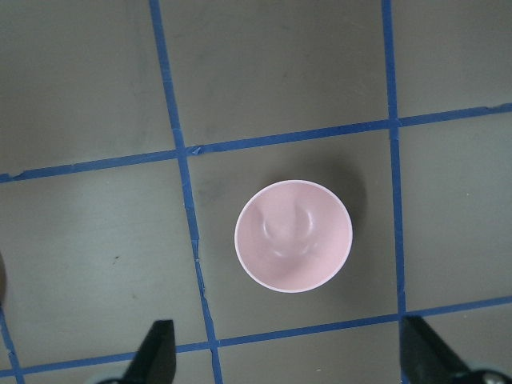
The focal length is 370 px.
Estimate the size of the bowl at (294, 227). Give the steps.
Actual span ≈ 12.0 cm
Edges: (234, 236), (352, 236)
Apparent span = 352 − 234 = 118 px
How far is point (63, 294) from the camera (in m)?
0.44
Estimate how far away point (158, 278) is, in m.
0.44
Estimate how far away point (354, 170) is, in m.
0.42
